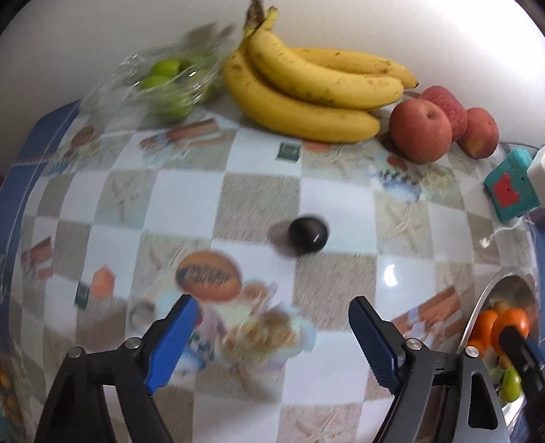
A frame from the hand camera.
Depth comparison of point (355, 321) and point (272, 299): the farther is point (272, 299).
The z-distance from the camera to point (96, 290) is one hundred fifty-three millimetres.
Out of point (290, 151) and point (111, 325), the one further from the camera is point (290, 151).
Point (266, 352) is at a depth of one hundred forty-three millimetres.
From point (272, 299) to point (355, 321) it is seventy-three millimetres.
